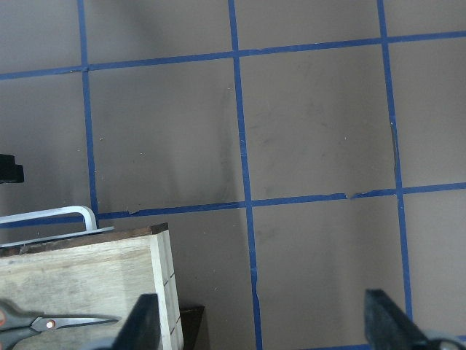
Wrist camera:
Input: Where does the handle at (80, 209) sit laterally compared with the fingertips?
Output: 18.8 cm left
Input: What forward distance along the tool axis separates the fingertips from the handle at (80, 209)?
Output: 22.1 cm
